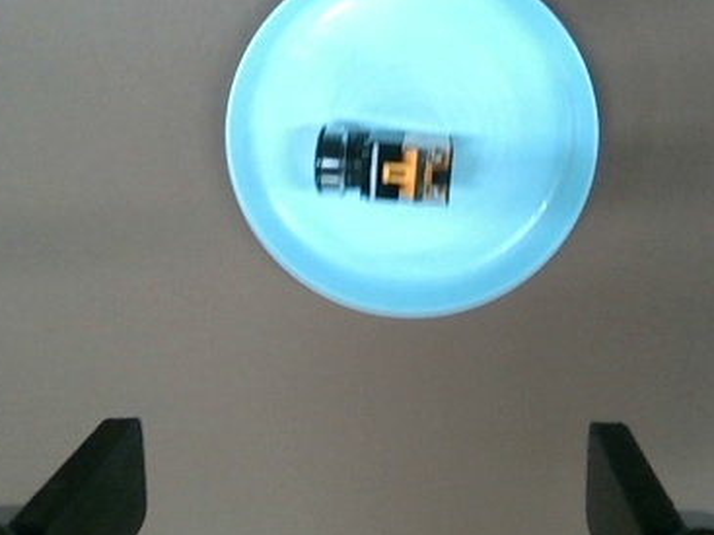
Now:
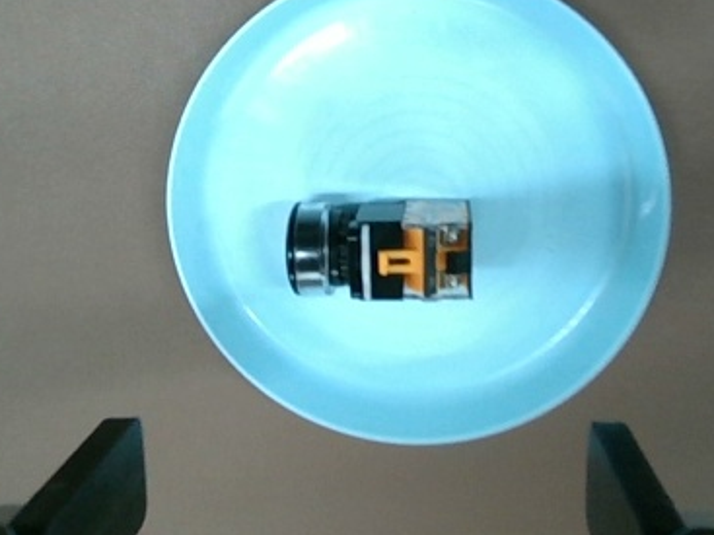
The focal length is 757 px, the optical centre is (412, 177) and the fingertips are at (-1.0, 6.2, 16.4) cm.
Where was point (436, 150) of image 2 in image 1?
[430, 95]
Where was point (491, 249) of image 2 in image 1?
[464, 172]
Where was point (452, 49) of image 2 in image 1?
[449, 21]
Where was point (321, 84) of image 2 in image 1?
[349, 38]
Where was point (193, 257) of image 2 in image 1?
[241, 160]
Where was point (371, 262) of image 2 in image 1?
[377, 172]
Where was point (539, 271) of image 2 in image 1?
[499, 191]
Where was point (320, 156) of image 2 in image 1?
[342, 92]
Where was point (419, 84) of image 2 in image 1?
[422, 45]
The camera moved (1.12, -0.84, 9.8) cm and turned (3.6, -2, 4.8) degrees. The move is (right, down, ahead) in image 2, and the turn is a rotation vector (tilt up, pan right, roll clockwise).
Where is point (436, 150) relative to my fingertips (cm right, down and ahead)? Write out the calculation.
Same point in image 1: (430, 95)
Lens distortion: small, but the parallax is too slight for a reliable depth
Estimated depth ≈ 28.6 cm
Right of the camera = (x − centre x) × depth / focal length = (436 − 412) × 28.6 / 757 = 0.9 cm
Down from the camera = (y − centre y) × depth / focal length = (150 − 177) × 28.6 / 757 = -1.0 cm
Offset = (right, down, depth) − fingertips = (0.9, -1.0, 28.6) − (-1.0, 6.2, 16.4) = (1.9, -7.2, 12.2) cm
If I closed now, would that point be between the fingertips? no
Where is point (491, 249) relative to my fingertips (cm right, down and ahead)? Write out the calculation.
Same point in image 1: (464, 172)
Lens distortion: small
With the camera's turn undone = (464, 172) rotated by (-3.6, 2, -4.8) degrees = (492, 214)
Shift in y = 214 − 249 = -35 px
Pixels from centre = 214 − 177 = 37 px
Depth = (focal length × move down − pixels from centre × move ahead) / shift = (757 × (-0.84) − 37 × 9.8) / (-35) = (-635.88 − 362.6) / (-35) = -998.48 / (-35) = 28.5 cm
Right of the camera = (x − centre x) × depth / focal length = (491 − 412) × 28.5 / 757 = 3.0 cm
Down from the camera = (y − centre y) × depth / focal length = (249 − 177) × 28.5 / 757 = 2.7 cm
Offset = (right, down, depth) − fingertips = (3.0, 2.7, 28.5) − (-1.0, 6.2, 16.4) = (4.0, -3.5, 12.1) cm
If I closed now, would that point be between the fingertips? no
